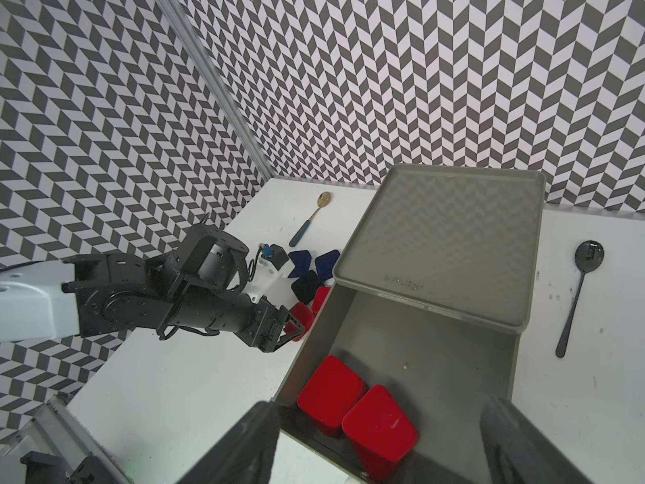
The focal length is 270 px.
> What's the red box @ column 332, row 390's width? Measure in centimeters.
4.9 cm
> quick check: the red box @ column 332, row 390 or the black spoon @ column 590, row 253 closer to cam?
The red box
